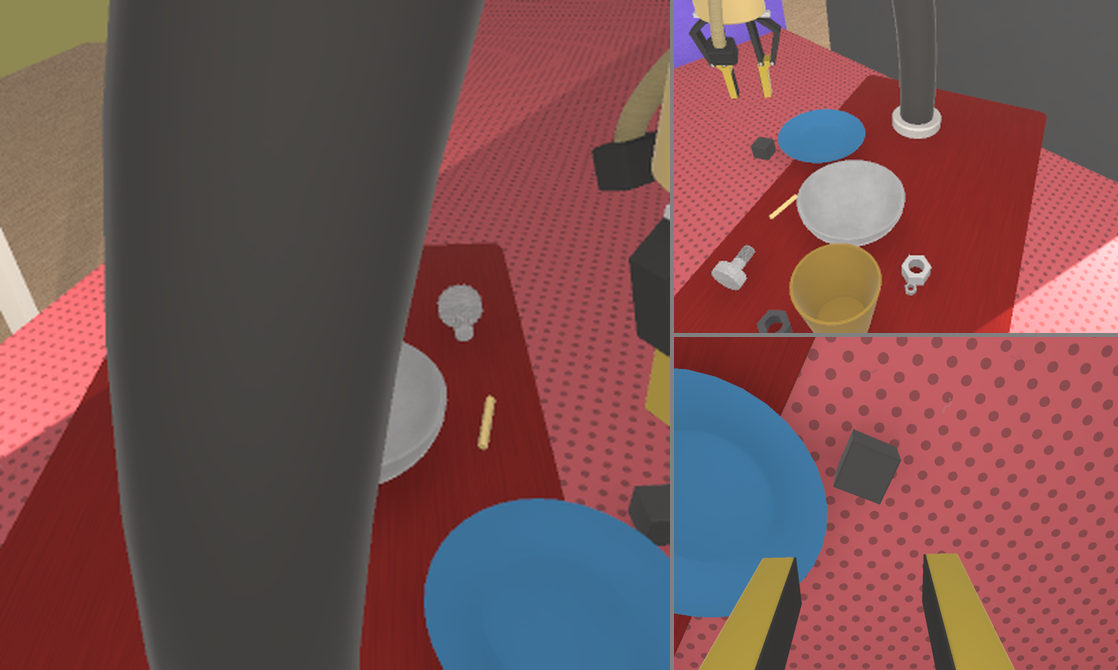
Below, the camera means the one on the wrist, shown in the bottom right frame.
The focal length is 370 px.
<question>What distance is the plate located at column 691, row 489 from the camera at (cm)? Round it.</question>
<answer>Roughly 21 centimeters</answer>
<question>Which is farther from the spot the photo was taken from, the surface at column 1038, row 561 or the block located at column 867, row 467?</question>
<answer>The surface at column 1038, row 561</answer>
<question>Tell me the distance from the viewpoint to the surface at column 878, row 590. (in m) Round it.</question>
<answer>Roughly 0.26 meters</answer>
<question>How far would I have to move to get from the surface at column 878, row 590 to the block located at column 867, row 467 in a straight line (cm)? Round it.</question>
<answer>Roughly 10 centimeters</answer>
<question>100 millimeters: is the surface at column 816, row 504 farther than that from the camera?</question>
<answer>Yes</answer>
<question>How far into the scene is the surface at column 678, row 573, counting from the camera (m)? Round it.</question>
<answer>Roughly 0.22 meters</answer>
